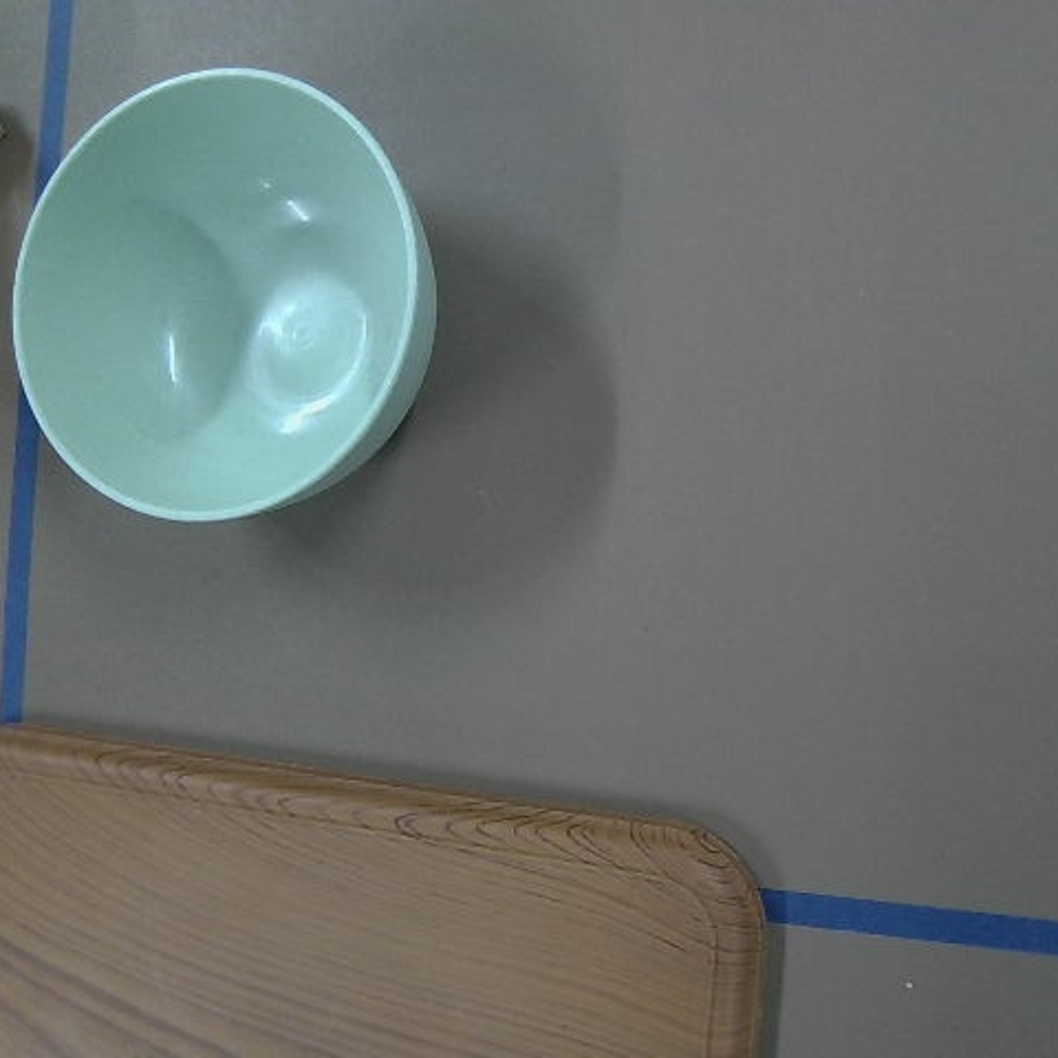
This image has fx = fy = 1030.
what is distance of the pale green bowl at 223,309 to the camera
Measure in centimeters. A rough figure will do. 35cm.
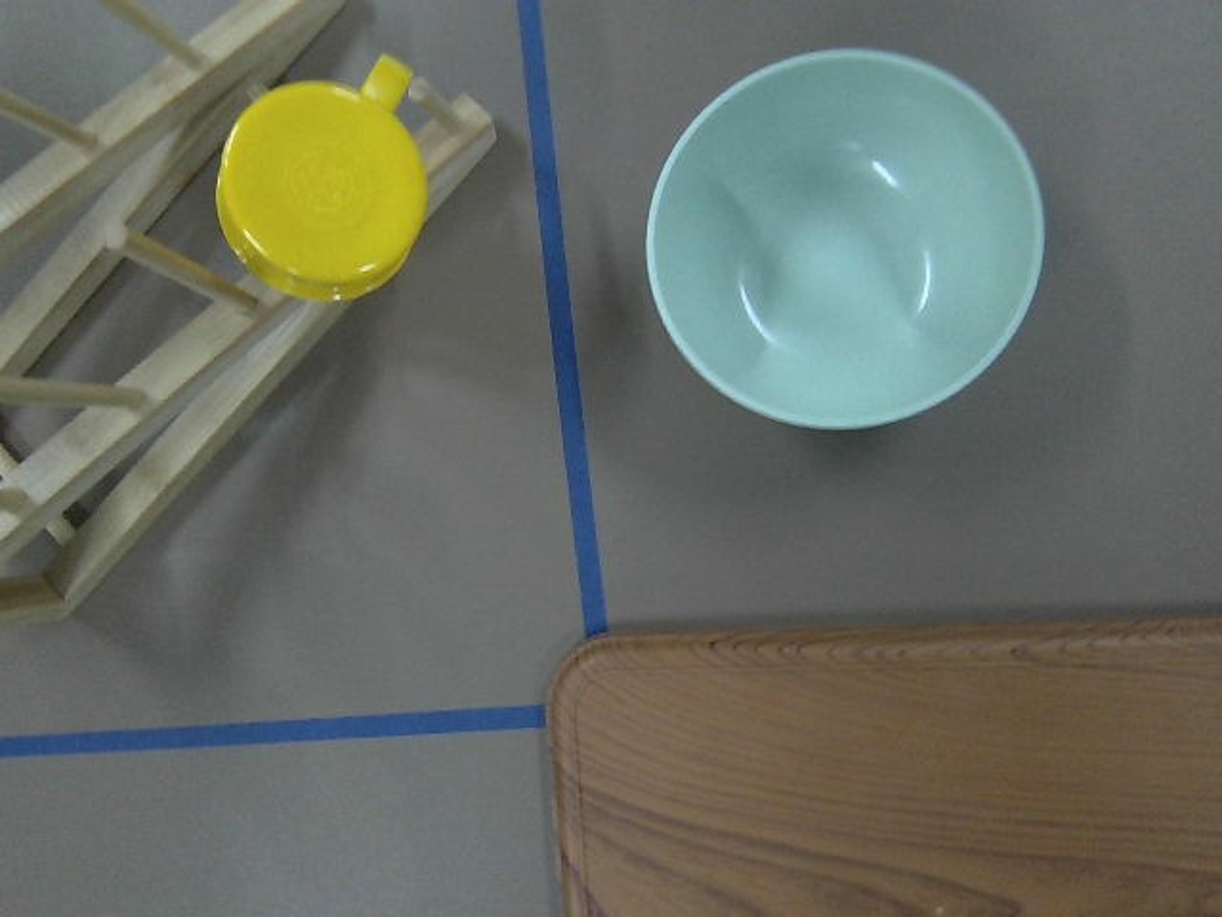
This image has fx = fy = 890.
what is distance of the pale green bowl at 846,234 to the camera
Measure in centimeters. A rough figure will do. 36cm.
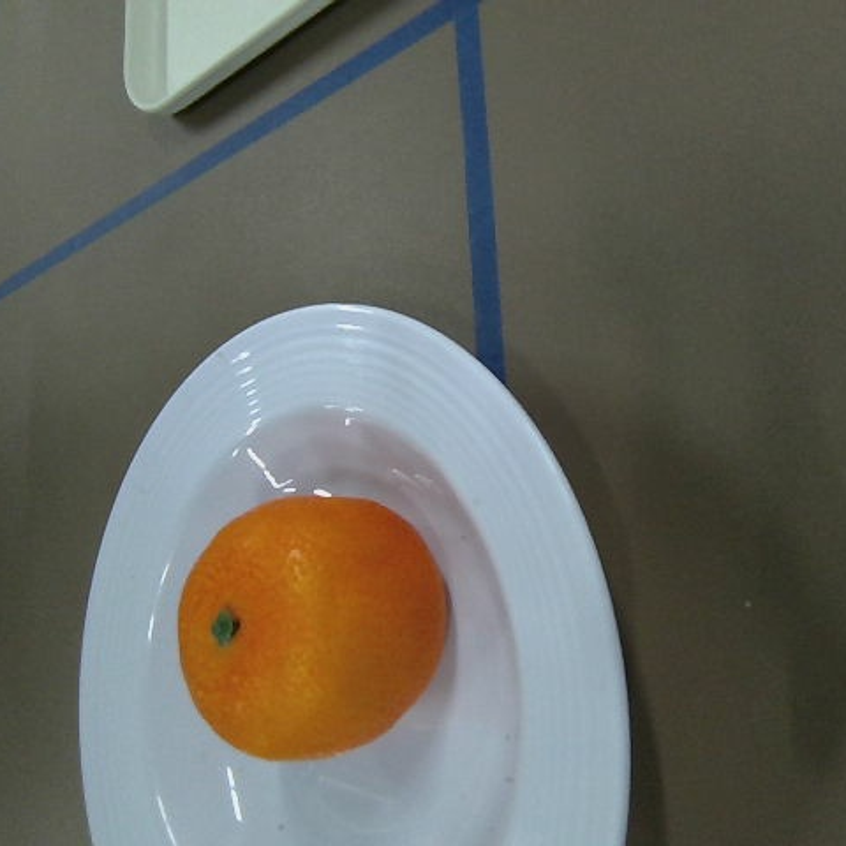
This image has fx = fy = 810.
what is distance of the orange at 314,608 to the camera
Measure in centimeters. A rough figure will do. 20cm.
